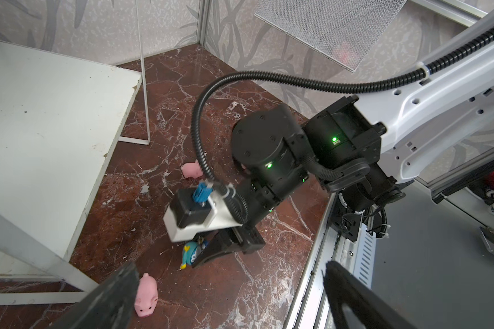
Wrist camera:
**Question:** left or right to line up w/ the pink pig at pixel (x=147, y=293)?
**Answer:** Left

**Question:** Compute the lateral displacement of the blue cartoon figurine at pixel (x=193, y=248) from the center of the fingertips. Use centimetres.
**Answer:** Left: 5 cm

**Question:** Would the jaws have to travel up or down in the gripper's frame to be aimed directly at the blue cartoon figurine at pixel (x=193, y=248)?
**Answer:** Down

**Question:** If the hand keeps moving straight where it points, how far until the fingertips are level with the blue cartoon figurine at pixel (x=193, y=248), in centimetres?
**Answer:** Approximately 14 cm

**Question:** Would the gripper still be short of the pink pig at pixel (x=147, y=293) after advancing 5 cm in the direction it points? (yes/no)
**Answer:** Yes

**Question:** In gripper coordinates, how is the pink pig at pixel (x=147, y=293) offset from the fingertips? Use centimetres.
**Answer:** Left: 12 cm / down: 19 cm / forward: 11 cm

